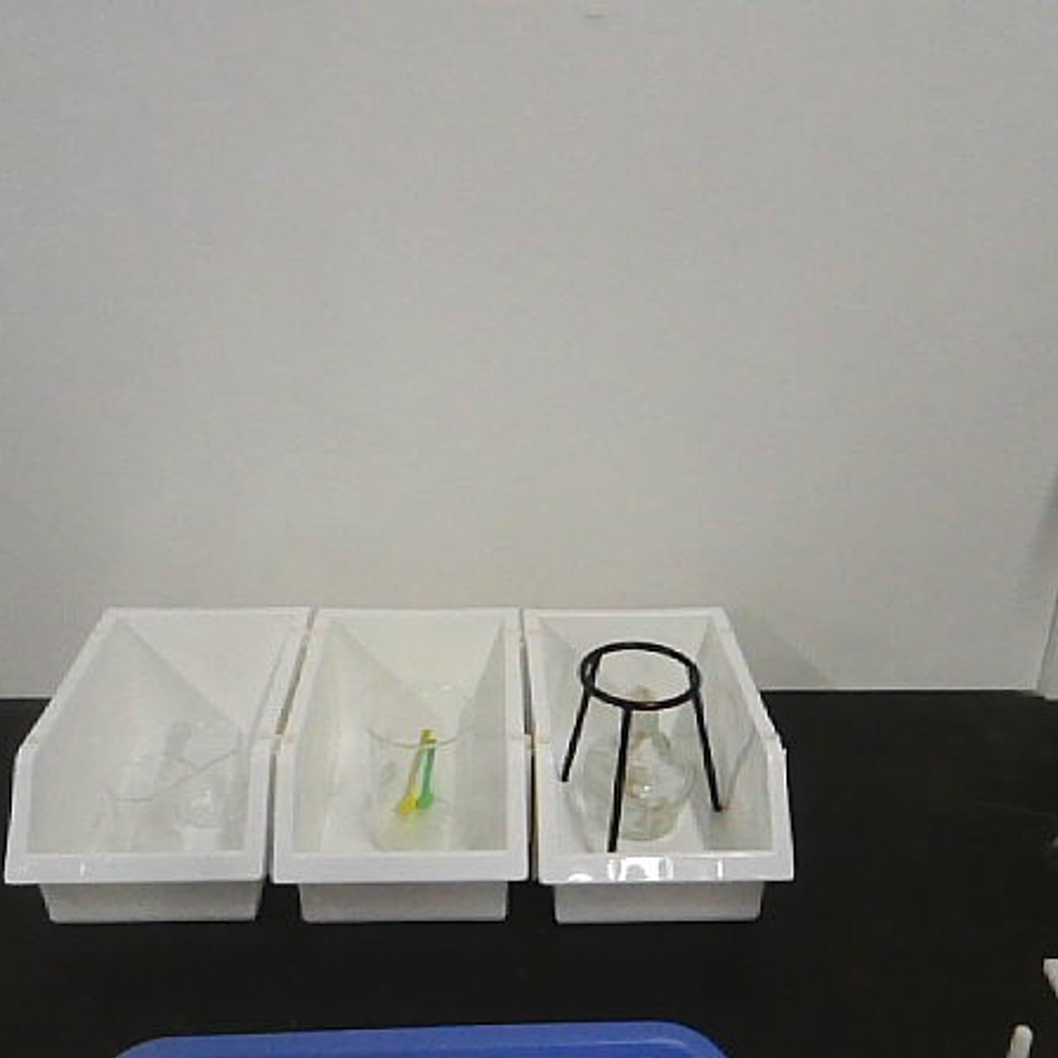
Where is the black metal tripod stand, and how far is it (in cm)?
(591, 664), 88.6 cm
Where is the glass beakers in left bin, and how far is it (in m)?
(187, 787), 0.845 m
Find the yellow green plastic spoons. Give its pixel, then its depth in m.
(421, 794), 0.821 m
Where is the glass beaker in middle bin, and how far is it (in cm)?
(416, 787), 82.5 cm
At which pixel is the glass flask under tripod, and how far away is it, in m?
(636, 794), 0.813 m
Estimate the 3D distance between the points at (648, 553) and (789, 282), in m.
0.235
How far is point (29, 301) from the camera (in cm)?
85.4
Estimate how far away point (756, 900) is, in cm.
73.6
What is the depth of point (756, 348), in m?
0.866
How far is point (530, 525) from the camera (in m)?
0.928
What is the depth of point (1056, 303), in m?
0.860
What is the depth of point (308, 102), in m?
0.796
